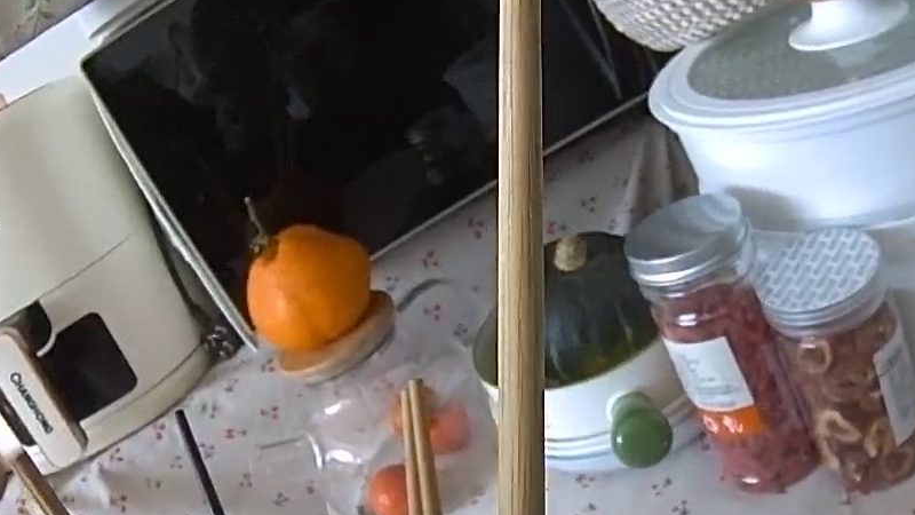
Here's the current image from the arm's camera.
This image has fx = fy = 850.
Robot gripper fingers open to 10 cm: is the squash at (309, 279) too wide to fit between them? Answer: no
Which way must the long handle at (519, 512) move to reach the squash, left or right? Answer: left
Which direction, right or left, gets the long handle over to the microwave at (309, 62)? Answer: left
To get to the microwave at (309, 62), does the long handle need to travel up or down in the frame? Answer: up
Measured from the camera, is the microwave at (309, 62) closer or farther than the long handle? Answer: farther
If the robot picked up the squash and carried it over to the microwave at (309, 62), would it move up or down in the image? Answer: up
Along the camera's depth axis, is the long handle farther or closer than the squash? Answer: closer
